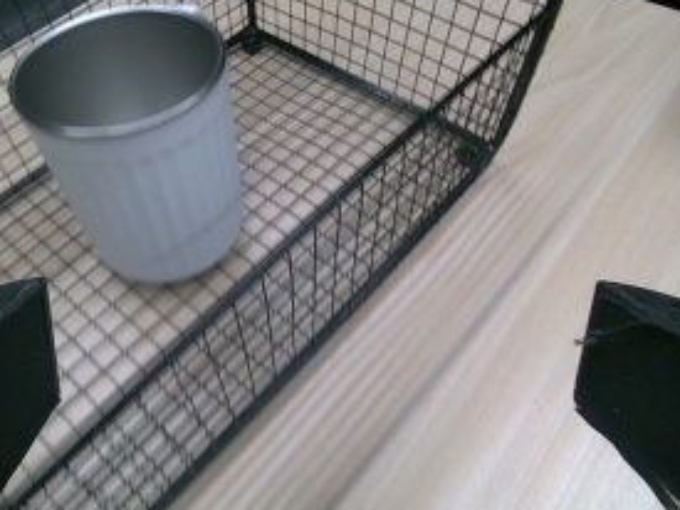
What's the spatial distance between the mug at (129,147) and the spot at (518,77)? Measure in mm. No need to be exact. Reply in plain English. The distance is about 205 mm.
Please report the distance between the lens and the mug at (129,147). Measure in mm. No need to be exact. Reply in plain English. Depth: 187 mm.
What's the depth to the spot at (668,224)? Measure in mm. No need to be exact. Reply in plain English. Depth: 318 mm.
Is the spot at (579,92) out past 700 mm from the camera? nope
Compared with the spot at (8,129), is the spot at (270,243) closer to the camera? yep
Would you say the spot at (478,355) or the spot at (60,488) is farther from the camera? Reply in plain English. The spot at (478,355) is the farther one.
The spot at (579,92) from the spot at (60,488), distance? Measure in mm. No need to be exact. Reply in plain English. Estimated: 385 mm.
